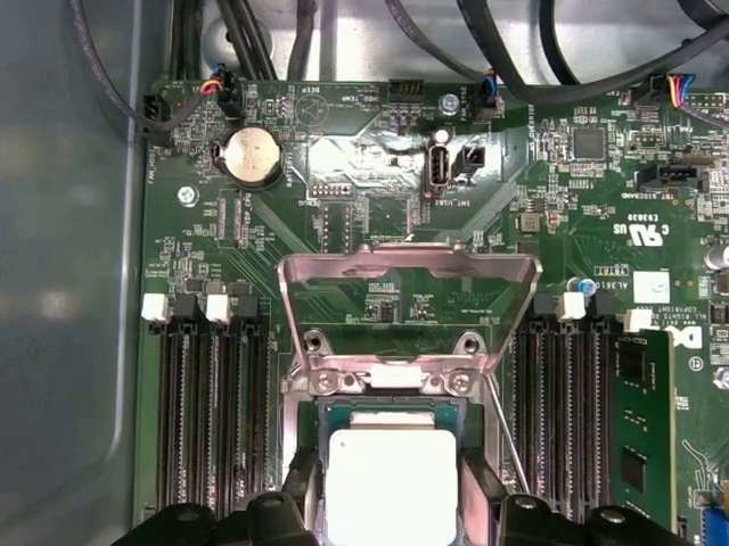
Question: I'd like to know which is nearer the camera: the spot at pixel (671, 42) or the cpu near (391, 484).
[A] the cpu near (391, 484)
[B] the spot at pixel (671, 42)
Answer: [A]

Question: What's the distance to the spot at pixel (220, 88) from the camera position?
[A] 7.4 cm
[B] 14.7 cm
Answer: [B]

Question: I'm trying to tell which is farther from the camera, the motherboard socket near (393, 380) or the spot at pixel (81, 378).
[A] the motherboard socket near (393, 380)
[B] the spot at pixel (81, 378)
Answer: [A]

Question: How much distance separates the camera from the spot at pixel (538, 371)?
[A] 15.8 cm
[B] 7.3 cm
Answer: [A]

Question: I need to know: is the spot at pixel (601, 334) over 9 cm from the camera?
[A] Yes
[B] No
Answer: [A]

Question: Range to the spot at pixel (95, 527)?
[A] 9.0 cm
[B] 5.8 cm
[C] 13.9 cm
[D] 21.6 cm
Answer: [C]

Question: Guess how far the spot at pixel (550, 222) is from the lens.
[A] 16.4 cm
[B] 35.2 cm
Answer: [A]

